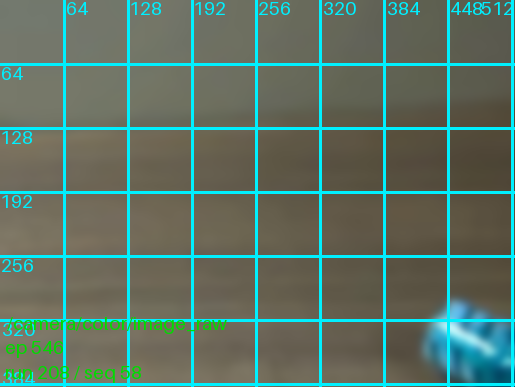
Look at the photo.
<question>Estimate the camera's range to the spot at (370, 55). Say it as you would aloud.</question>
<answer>twenty-five inches</answer>
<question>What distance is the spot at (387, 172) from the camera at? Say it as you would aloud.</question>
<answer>twenty-two inches</answer>
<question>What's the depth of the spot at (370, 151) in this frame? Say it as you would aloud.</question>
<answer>twenty-three inches</answer>
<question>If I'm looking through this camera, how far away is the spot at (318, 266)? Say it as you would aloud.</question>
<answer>eighteen inches</answer>
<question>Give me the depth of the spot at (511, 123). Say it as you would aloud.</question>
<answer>twenty-five inches</answer>
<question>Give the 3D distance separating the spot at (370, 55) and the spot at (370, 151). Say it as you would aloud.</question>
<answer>four inches</answer>
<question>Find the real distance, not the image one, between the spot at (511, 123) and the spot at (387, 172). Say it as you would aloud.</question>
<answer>five inches</answer>
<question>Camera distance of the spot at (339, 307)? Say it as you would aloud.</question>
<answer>seventeen inches</answer>
